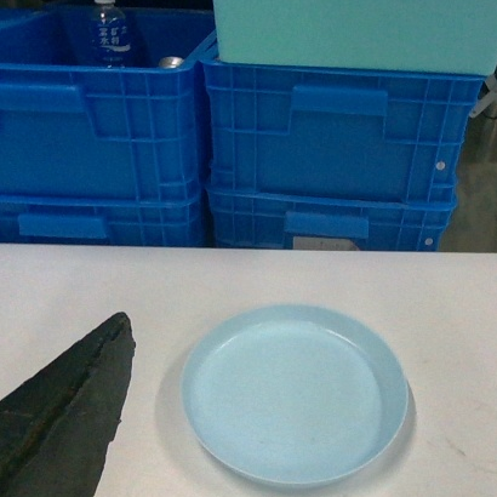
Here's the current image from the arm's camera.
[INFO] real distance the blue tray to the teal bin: 37.5 centimetres
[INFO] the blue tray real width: 18.2 centimetres
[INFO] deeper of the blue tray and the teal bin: the teal bin
